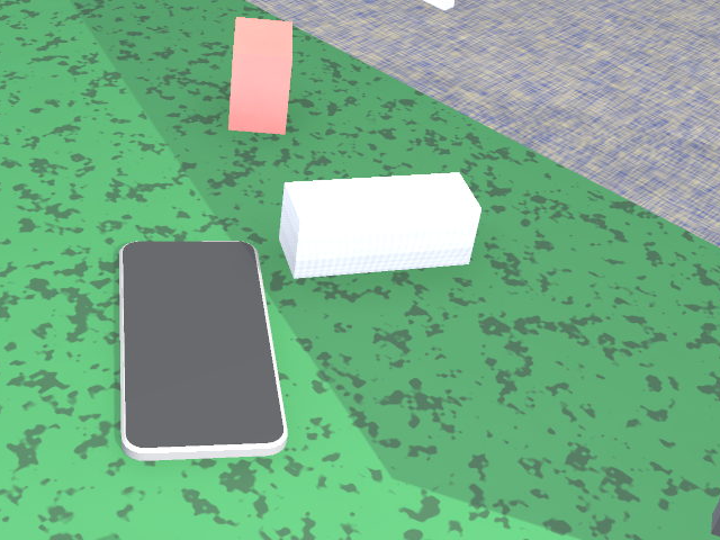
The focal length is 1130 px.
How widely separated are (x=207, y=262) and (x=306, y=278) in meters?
0.057

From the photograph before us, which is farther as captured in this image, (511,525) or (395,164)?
(395,164)

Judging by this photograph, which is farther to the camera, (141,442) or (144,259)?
(144,259)

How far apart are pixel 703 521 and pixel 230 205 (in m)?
0.325

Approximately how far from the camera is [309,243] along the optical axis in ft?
2.046

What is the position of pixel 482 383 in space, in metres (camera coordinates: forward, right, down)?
(0.587, 0.063, 0.059)

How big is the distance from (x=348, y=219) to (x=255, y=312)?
74 millimetres

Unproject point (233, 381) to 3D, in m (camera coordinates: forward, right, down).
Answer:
(0.553, -0.062, 0.055)

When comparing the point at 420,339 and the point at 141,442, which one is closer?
the point at 141,442

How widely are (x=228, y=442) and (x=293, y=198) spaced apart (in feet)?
0.531

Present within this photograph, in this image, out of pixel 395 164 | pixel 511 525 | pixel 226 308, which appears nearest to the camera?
pixel 511 525

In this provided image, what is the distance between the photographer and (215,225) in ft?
2.187

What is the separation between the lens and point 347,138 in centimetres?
76.3

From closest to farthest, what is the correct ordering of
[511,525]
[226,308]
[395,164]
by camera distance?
[511,525] → [226,308] → [395,164]

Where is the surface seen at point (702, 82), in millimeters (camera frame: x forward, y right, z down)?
(2424, 732, -400)

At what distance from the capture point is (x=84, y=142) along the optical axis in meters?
0.720

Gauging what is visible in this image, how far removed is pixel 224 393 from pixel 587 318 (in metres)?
0.219

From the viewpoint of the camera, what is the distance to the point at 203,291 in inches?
23.79

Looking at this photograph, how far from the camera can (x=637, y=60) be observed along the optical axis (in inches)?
97.33

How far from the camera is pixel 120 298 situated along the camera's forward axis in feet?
1.946

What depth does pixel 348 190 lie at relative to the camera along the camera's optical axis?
2.103ft

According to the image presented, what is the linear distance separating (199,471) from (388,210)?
0.192m

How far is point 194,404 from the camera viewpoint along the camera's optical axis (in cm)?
53.8
